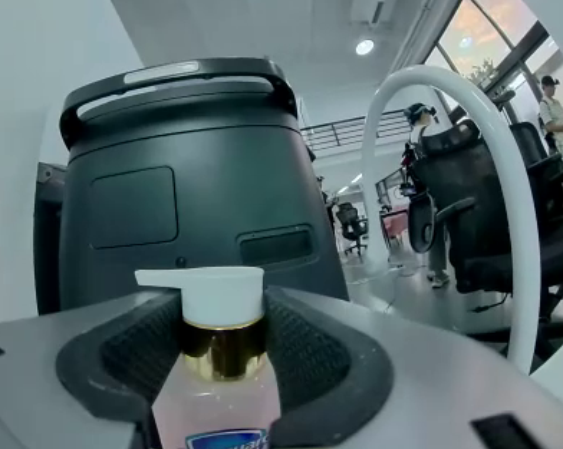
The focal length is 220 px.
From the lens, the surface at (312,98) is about 5.57 meters away.
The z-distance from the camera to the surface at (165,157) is 0.31 meters.
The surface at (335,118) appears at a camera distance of 5.68 meters.
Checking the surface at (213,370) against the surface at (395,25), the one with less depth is the surface at (213,370).
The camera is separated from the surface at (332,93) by 5.50 meters.
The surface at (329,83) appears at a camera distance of 5.32 meters.
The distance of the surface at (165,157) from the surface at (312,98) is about 6.37 meters.
